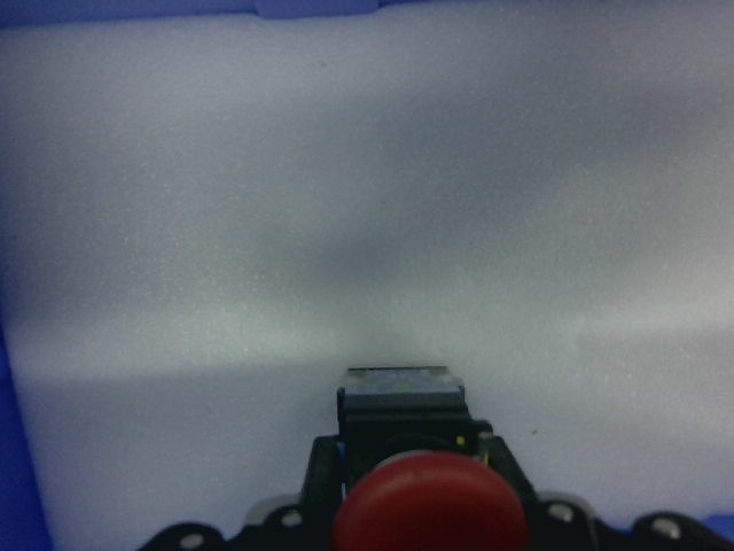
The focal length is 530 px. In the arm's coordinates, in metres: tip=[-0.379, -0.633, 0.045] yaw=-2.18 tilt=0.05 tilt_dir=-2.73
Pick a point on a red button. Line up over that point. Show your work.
Red button: pixel (429, 502)
Where the gripper would land: (396, 416)
Error right in the image ≈ -0.001 m
Error up in the image ≈ 0.017 m (measured parallel to the ground, though from here the point appears below the landing spot)
Image right, in the arm's axes = (cos(yaw), sin(yaw)) = (cos(-2.18), sin(-2.18)) = (-0.572, -0.820)
Image up, in the arm's axes = (-sin(yaw), cos(yaw)) = (0.820, -0.572)
Move = error right × image right + error up × image up = -0.001 × (-0.572, -0.820) + 0.017 × (0.820, -0.572) = (0.015, -0.009) m
New position = tip + move = (-0.379, -0.633) + (0.015, -0.009) = (-0.364, -0.642) m
Distance to move = √(0.015² + (-0.009)²) = 0.017 m
Lined up before the move (within 0.02 m)? 0.017 < 0.02, so yes
